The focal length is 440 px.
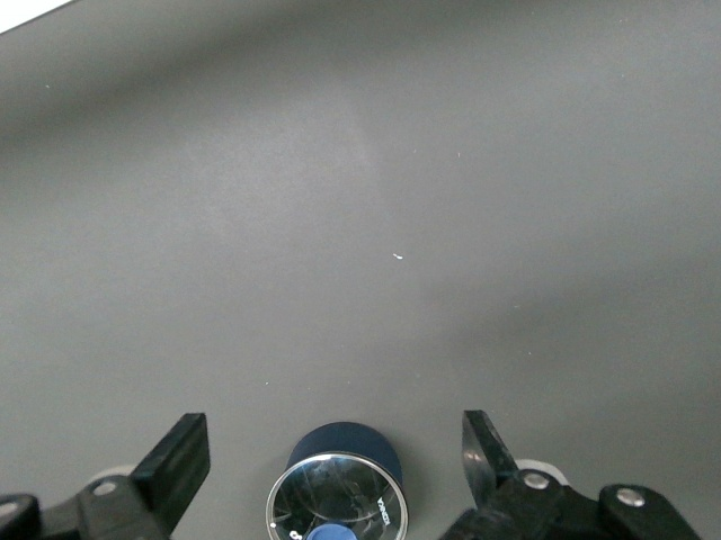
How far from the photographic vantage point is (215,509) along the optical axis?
62.6cm

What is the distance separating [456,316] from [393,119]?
0.259m

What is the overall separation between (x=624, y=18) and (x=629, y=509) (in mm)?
584

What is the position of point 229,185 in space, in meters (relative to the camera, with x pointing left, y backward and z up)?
(0.170, -0.549, 0.113)

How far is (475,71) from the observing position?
514 mm

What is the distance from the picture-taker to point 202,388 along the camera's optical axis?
597mm

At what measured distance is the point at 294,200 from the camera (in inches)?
21.60

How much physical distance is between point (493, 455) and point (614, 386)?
0.545 meters

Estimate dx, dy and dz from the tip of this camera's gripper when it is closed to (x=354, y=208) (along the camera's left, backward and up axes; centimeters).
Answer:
(0.2, -38.3, 14.5)

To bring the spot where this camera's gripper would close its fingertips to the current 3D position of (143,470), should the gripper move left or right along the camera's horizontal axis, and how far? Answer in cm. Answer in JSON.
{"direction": "left", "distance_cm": 4.9}

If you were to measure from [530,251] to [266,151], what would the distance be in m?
0.352

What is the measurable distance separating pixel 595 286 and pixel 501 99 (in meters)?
0.260

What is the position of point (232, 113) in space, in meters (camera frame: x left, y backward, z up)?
(0.162, -0.535, 0.199)

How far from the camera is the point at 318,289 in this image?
1.857ft

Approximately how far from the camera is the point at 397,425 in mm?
592

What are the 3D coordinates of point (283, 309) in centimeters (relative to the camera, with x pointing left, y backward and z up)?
(10.6, -57.3, -4.6)

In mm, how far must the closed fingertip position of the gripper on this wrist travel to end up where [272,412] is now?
466

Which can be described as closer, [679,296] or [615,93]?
[615,93]

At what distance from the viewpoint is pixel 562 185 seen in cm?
53.0

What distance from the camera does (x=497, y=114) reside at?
20.48 inches

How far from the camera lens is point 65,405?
24.07 inches

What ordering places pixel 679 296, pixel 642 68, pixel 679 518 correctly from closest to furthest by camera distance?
pixel 679 518
pixel 642 68
pixel 679 296

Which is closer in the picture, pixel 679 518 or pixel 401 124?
pixel 679 518

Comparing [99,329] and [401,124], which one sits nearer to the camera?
[401,124]

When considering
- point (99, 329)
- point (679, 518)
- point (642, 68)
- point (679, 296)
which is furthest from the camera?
point (99, 329)

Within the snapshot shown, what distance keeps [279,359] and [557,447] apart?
1.287ft

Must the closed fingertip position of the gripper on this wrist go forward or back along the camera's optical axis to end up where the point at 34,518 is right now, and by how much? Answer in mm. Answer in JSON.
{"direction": "back", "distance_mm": 63}
